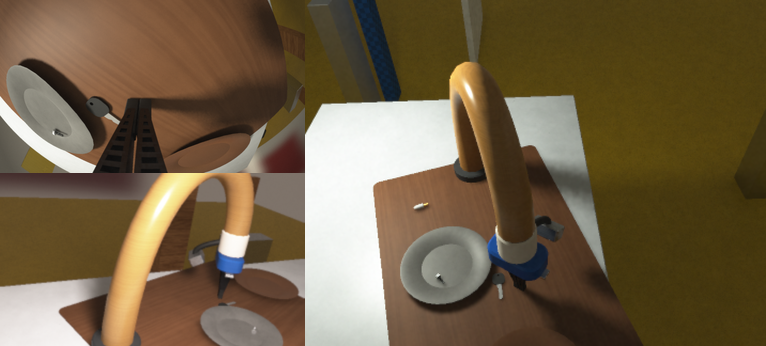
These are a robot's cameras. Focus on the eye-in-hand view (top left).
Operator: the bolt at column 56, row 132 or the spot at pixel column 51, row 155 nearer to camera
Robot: The bolt at column 56, row 132.
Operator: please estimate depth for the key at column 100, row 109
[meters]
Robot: Approximately 0.109 meters.
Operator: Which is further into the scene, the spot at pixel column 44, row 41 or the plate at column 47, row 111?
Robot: The plate at column 47, row 111.
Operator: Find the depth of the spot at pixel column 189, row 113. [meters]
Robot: Approximately 0.117 meters.
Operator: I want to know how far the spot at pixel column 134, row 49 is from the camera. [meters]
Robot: Approximately 0.082 meters.
